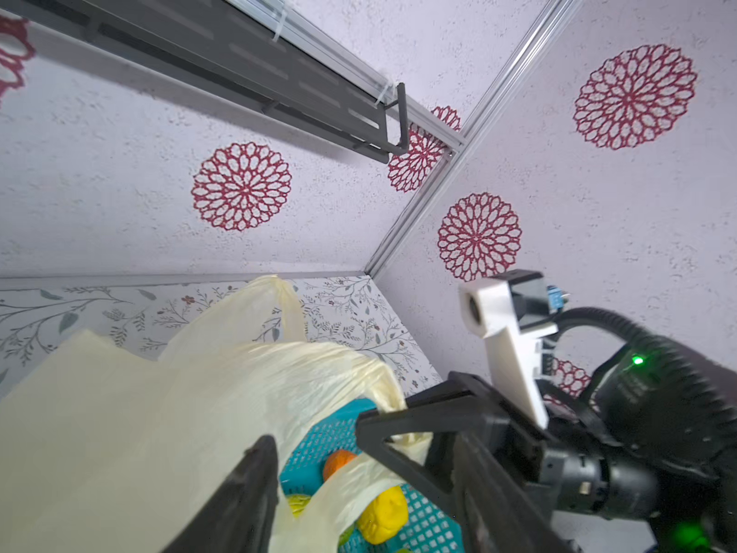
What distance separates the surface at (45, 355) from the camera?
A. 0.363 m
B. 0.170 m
A
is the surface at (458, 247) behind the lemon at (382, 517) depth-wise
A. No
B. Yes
B
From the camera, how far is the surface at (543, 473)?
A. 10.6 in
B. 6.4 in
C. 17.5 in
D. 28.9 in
B
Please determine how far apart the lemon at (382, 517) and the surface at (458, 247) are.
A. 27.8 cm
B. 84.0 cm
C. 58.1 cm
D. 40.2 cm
C
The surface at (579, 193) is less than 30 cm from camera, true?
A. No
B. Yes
A
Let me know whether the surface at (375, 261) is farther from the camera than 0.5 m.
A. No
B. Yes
B
